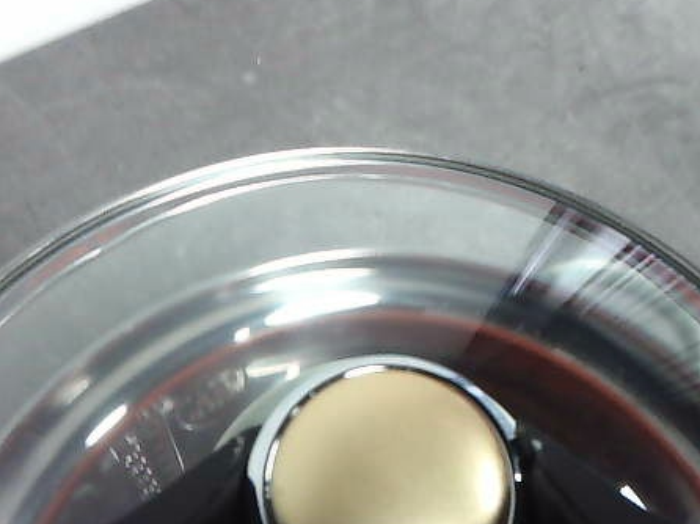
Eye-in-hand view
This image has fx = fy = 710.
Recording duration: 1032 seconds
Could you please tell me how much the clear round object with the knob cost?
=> I'm sorry, but I can't tell its price from the photo.
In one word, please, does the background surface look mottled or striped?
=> Mottled
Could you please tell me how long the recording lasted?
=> 1032 seconds
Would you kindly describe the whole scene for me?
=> The photo is a close view of a clear, round, glass-like object that looks like a lid, with a gold-coloured knob ringed in shiny metal. It is seen against a grey surface, with bright reflections and reddish curves showing in it. A white area is visible in the top left corner.
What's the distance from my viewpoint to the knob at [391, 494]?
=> About 103 millimetres.
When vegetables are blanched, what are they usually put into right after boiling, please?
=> Ice-cold water
